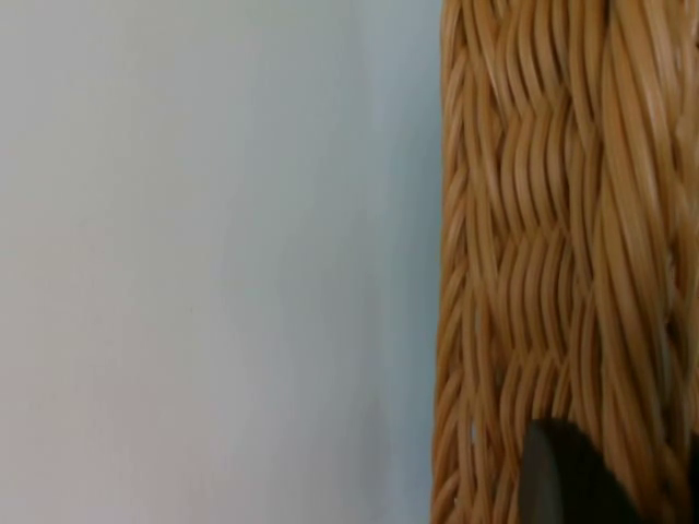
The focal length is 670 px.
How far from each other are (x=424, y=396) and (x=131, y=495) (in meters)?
0.16

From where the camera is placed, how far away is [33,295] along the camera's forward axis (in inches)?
8.46

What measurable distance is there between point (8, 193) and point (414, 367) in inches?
7.89

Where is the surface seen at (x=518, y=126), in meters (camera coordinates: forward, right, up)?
(0.132, 0.032, 0.029)

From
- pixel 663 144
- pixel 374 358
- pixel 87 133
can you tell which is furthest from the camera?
pixel 374 358

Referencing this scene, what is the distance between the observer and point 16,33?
22.0 centimetres

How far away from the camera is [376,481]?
311 mm

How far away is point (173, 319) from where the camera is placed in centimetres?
24.8

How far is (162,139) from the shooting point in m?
0.25

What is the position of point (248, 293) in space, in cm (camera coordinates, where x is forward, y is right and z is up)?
(27.2, -4.3, -0.8)

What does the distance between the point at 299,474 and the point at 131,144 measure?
0.484 feet

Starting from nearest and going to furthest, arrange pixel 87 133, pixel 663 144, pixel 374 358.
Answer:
pixel 663 144 → pixel 87 133 → pixel 374 358

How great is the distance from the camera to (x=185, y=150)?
0.849 ft

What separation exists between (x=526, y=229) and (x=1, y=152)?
0.17 meters

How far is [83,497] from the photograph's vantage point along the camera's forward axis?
21.9 centimetres

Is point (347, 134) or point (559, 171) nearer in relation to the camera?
point (559, 171)

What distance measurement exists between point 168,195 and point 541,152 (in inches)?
6.42

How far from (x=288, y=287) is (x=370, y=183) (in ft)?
0.25

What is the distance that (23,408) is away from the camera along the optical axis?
21.0 cm

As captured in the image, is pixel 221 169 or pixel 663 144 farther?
pixel 221 169

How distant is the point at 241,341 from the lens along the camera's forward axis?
0.27 metres

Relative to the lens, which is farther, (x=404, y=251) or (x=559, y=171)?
(x=404, y=251)

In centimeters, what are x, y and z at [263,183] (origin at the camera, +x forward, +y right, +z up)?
(28.3, -3.8, 3.8)
